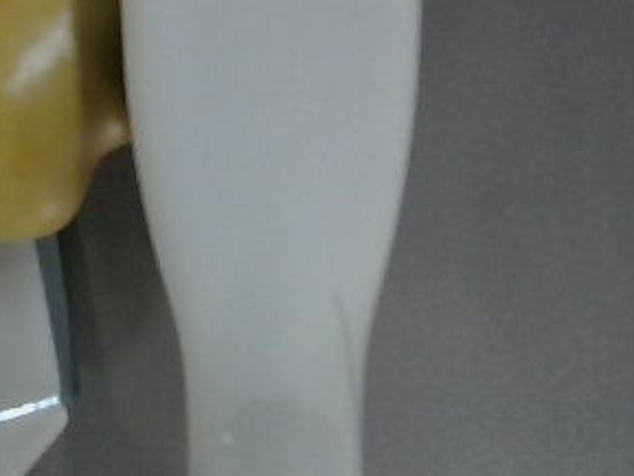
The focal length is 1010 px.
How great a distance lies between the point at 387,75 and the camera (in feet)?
0.400

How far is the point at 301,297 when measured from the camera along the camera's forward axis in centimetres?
12.2

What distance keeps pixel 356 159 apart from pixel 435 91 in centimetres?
7.8

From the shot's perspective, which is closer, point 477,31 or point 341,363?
point 341,363

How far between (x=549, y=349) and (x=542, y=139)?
0.045m

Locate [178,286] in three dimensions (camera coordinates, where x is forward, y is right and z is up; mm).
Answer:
(125, -17, -6)

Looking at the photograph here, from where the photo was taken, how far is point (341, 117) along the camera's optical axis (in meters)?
0.119

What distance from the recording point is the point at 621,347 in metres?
0.220

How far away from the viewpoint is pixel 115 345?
0.660 feet

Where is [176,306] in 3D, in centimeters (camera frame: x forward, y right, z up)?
(12.7, -1.8, -0.9)

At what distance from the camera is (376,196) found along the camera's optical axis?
0.125 meters

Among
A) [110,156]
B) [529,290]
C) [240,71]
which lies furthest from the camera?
[529,290]

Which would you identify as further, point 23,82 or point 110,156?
point 110,156

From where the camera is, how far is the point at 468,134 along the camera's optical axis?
0.655 ft

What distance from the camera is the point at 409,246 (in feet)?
0.673

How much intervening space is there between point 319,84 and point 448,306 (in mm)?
102

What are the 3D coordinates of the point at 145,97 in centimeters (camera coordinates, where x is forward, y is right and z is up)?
(12.0, -2.0, 1.7)

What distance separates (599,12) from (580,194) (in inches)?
1.40

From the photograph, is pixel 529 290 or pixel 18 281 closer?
pixel 18 281

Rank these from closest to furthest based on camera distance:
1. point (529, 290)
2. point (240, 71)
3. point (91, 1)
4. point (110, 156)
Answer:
point (240, 71)
point (91, 1)
point (110, 156)
point (529, 290)

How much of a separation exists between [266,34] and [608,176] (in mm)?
112

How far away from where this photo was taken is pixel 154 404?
207mm
